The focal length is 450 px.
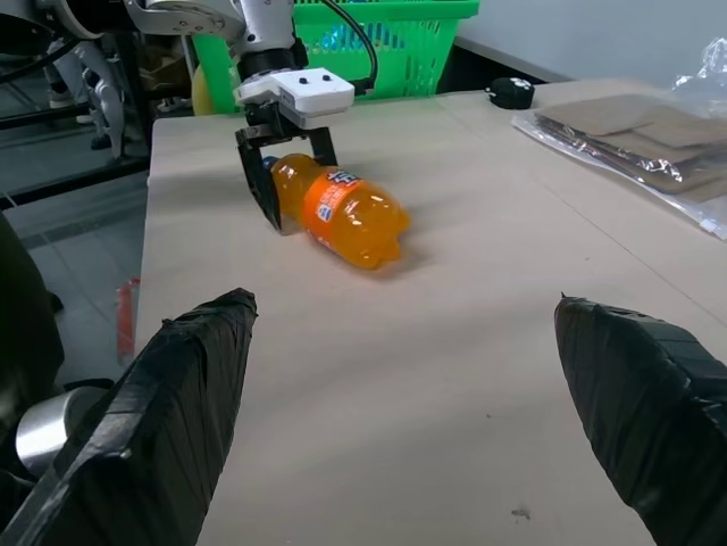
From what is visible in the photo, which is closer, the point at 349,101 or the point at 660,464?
the point at 660,464

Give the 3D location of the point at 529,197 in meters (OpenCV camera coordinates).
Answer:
(0.171, -0.080, 0.447)

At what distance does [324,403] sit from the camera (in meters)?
0.254

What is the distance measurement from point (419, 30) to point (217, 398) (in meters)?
0.684

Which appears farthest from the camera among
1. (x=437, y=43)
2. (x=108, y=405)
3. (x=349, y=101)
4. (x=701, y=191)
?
(x=437, y=43)

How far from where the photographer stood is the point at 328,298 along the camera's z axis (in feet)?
1.055

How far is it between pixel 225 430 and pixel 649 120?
61.7cm

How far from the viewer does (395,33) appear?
2.075 feet

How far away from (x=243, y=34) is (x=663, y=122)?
47.9 centimetres

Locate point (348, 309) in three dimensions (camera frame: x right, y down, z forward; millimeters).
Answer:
(-7, 23, 314)

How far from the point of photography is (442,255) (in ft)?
1.200

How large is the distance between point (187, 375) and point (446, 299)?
273 millimetres

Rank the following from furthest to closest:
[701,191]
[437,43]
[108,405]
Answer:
1. [437,43]
2. [701,191]
3. [108,405]

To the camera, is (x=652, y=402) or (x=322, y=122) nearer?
(x=652, y=402)

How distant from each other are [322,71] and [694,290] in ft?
1.087

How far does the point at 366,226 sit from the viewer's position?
0.322 meters

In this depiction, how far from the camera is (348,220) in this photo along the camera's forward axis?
32.1 centimetres

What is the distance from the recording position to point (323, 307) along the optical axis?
314 millimetres

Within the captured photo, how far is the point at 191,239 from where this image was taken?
0.372 m

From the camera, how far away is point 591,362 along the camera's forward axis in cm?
8.5

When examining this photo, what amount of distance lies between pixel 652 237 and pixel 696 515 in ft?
1.327

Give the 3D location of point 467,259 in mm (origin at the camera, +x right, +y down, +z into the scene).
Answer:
(88, -14, 363)

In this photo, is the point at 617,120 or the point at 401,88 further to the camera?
the point at 401,88
